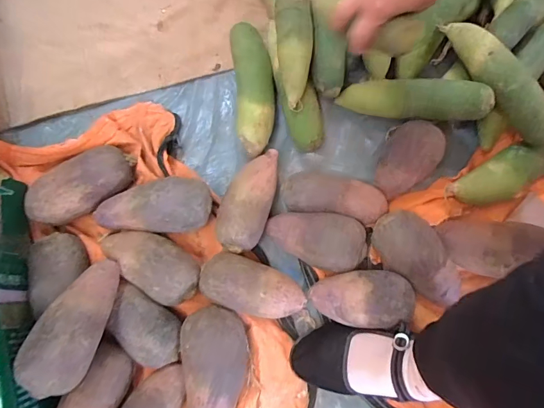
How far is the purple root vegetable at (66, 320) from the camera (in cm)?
47.9
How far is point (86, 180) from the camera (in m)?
0.543
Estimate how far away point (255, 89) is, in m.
0.603
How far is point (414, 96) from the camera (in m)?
0.562
